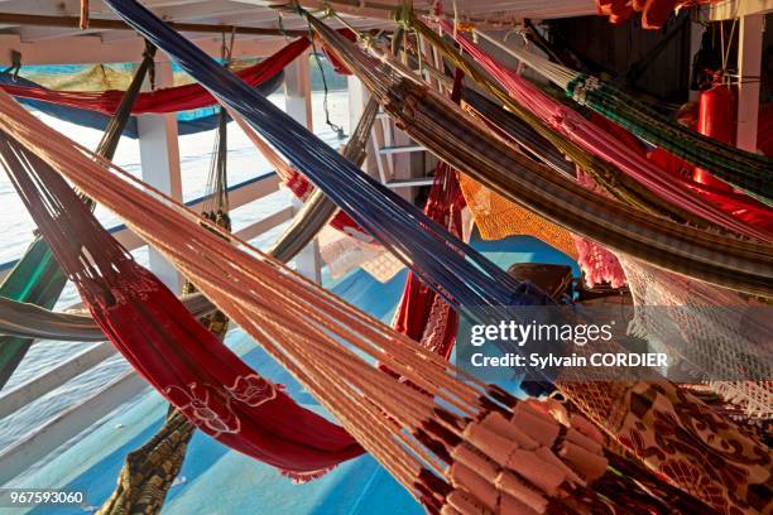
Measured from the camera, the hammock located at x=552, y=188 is 137 inches away.
